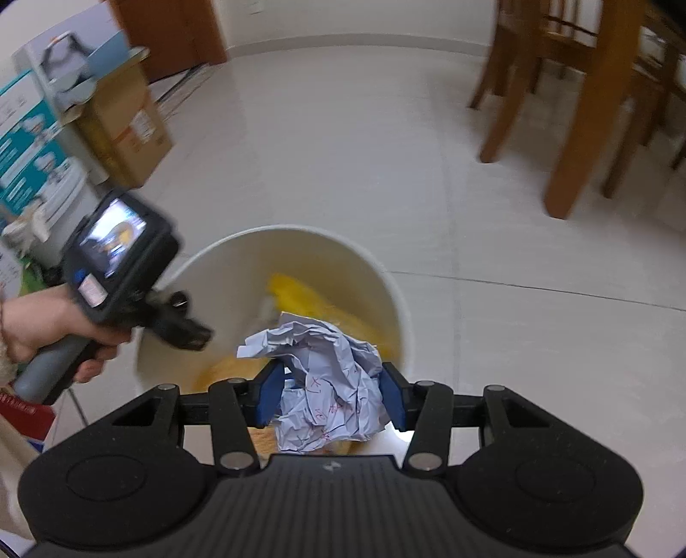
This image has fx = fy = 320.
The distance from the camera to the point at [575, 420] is 41.2 cm.
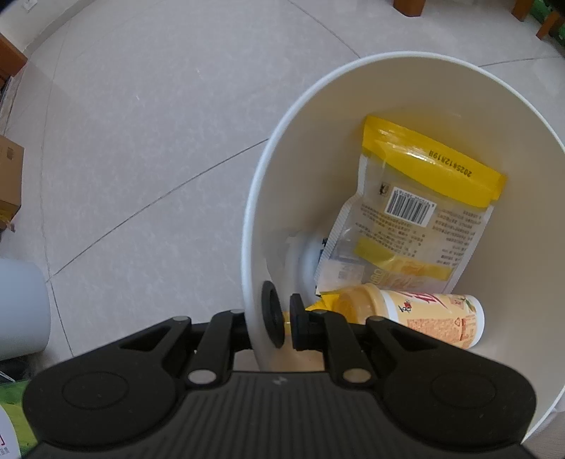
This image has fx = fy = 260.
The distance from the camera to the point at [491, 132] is 12.6 cm.
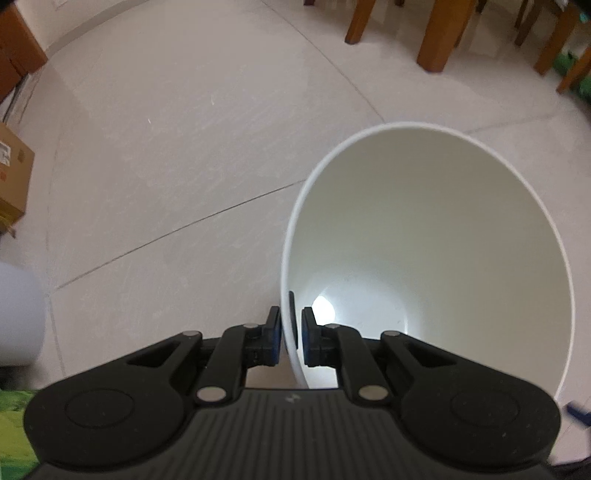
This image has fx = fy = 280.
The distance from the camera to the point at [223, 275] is 41.9 cm.
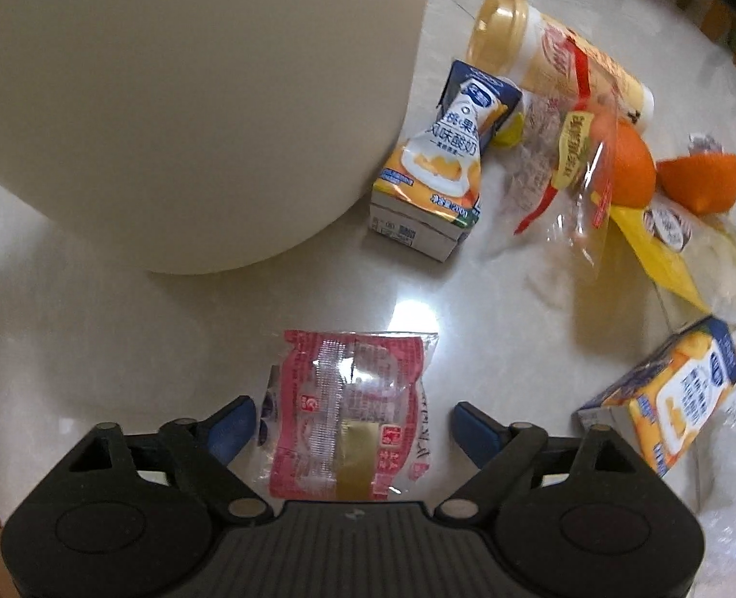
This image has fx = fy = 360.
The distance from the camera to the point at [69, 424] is 14.6 cm.
